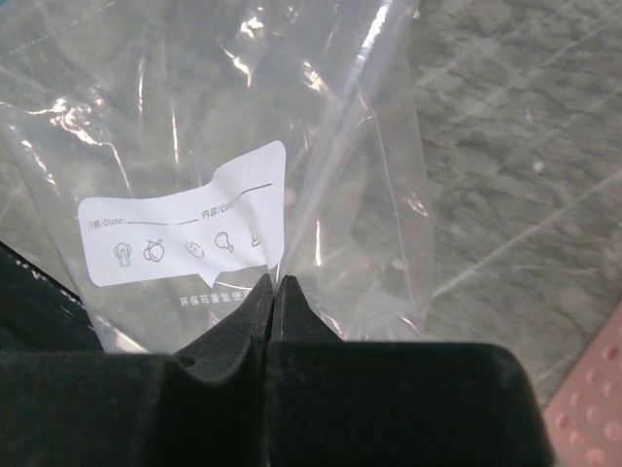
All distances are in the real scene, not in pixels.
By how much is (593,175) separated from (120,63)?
0.280 meters

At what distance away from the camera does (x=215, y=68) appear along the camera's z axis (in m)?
0.243

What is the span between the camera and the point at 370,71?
0.776ft

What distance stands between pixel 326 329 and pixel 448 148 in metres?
0.180

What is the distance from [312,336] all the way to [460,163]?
0.186m

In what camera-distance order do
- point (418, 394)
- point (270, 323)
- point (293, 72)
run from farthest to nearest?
point (293, 72)
point (270, 323)
point (418, 394)

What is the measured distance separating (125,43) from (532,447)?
28.0cm

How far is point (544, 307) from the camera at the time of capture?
247 mm

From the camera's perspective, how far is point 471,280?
249 mm

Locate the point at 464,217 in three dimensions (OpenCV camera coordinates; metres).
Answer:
(0.088, -0.009, 0.245)

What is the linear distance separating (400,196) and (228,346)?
0.595 feet

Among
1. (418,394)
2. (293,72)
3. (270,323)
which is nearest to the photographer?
(418,394)

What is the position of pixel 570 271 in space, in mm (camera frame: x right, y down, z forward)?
(148, 22, 244)

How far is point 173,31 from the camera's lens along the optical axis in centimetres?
24.2

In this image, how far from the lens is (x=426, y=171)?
0.244 metres

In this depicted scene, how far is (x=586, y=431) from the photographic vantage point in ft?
0.692

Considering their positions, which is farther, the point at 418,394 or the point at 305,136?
the point at 305,136

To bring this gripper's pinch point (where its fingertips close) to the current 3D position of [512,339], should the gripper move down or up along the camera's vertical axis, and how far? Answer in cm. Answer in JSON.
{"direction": "down", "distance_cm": 4.4}

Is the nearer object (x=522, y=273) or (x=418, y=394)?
(x=418, y=394)

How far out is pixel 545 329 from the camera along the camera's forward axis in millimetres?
249

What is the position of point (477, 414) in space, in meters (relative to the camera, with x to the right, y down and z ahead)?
(0.012, 0.013, 0.031)

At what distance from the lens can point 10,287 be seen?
0.269 metres

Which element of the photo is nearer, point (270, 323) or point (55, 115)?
point (270, 323)

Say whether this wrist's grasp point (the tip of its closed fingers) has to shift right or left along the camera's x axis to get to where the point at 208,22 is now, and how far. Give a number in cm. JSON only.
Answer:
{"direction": "left", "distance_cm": 4.8}

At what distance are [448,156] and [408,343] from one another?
0.225 meters

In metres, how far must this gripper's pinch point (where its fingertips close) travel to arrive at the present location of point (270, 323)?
0.049

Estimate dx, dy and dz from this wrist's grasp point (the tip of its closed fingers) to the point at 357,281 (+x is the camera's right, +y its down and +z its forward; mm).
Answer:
(38, 10, 99)
